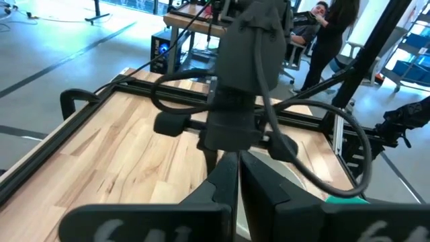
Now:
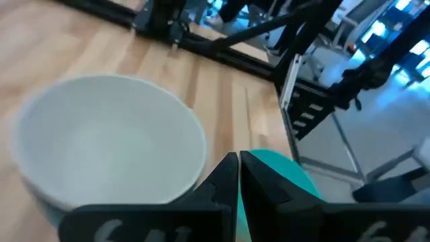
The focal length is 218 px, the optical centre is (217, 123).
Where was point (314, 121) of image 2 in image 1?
[366, 161]
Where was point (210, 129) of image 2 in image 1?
hidden
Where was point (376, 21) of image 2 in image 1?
[398, 49]
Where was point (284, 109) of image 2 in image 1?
[338, 155]
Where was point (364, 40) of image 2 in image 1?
[390, 68]
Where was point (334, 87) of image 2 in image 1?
[378, 127]
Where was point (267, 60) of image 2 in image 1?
[311, 113]
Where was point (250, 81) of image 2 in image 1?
[303, 134]
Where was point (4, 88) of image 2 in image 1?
[149, 168]
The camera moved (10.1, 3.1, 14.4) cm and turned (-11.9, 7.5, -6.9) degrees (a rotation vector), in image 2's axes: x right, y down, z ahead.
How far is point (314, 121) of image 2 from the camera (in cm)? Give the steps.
Match in image 1: (366, 161)
Lens distortion: small
Without the rotation = (366, 161) rotated by (11.9, -7.5, 6.9) degrees = (322, 129)
Disparity in x = 322 - 314 = 8 px, too small to triangulate
Depth ≈ 73.6 cm
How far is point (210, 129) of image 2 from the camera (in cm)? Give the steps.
Match in image 1: hidden, so can't triangulate
Depth ≈ 43.3 cm
